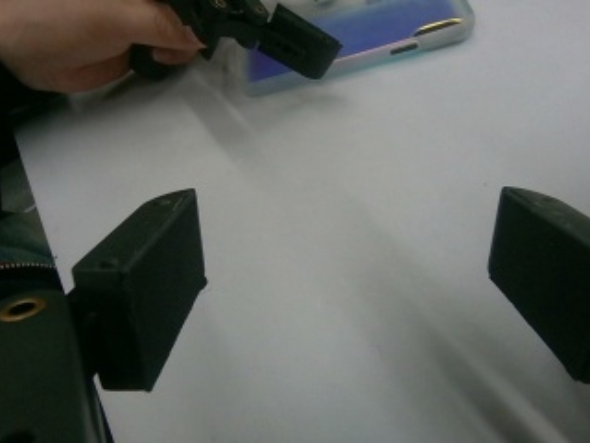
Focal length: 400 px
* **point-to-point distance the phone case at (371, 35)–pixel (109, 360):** 243 millimetres
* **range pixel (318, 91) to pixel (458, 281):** 142 millimetres
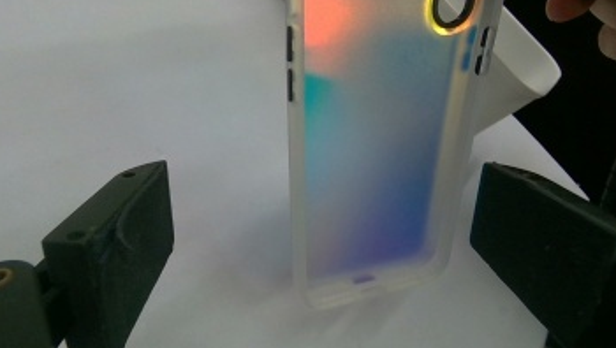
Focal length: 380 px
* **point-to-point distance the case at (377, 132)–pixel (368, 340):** 124 millimetres
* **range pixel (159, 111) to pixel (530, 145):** 402 millimetres
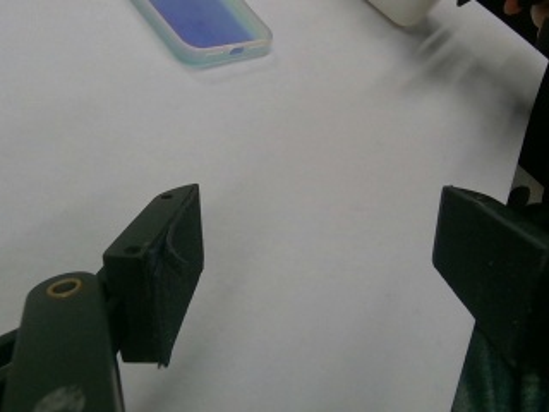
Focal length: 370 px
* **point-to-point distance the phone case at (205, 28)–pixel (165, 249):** 211 millimetres
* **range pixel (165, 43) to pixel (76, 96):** 69 millimetres
